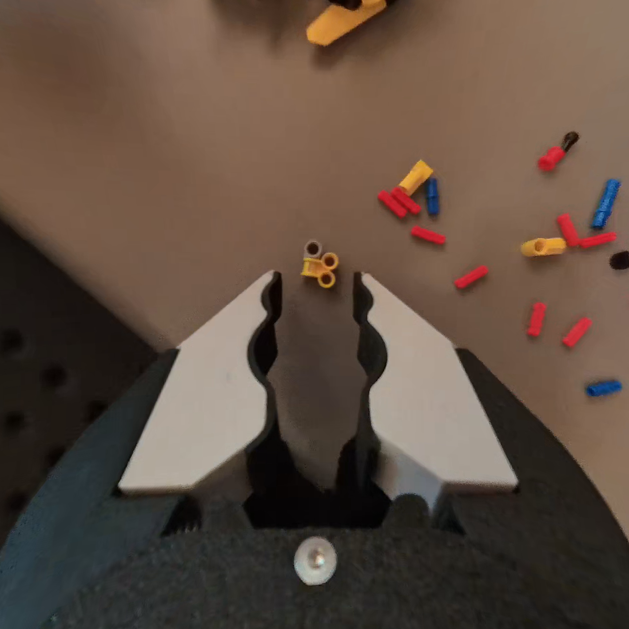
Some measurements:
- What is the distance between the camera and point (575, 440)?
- 0.166 metres.
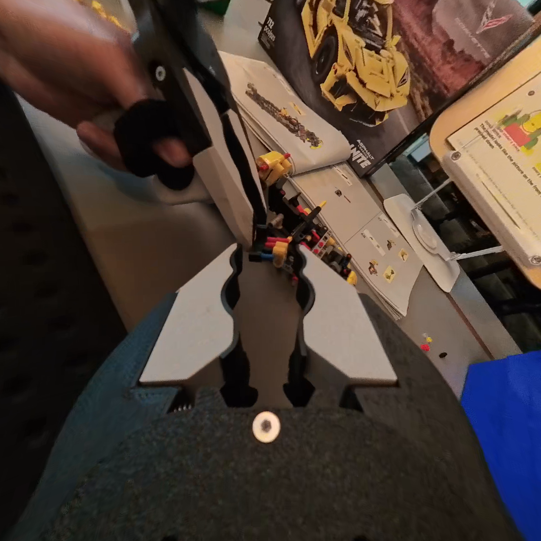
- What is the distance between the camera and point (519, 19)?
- 0.281 metres.
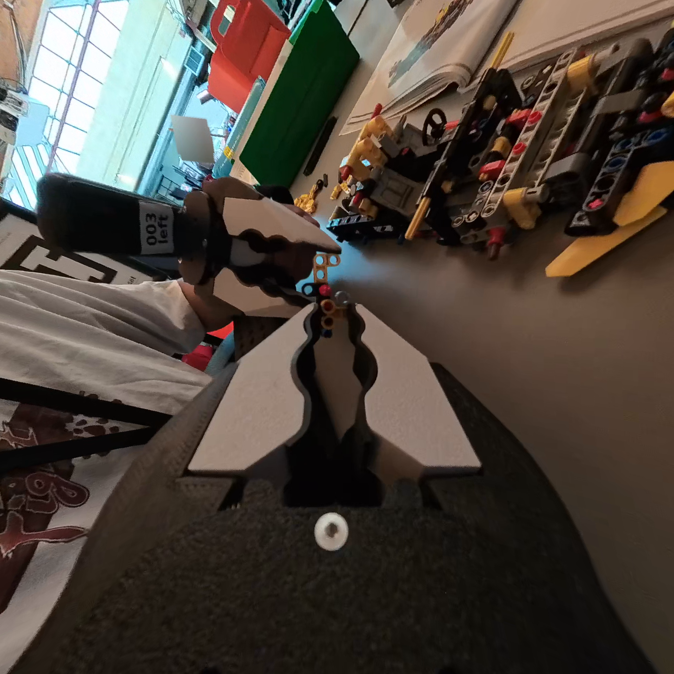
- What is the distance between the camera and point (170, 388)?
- 0.315 metres.
